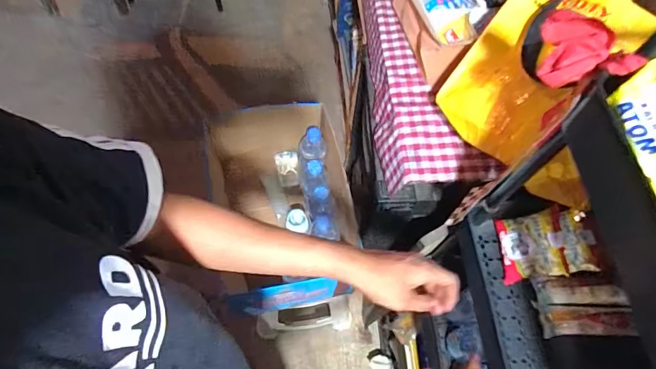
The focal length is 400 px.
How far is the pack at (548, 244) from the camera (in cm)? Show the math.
Opposite edges: (500, 250), (594, 236)
Real span ~ 14.1 cm
Apparent span = sqrt((594 - 500)**2 + (250 - 236)**2) = 95 px
Depth = focal length * real span / apparent span = 400 * 14.1 / 95 = 59.4 cm
